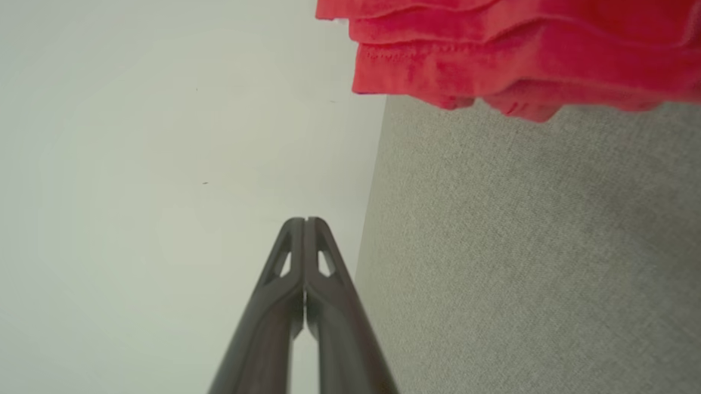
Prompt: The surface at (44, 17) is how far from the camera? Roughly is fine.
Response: 44 centimetres.

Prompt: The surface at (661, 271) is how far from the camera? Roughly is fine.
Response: 13 centimetres.

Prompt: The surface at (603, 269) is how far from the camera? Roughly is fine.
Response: 15 centimetres.

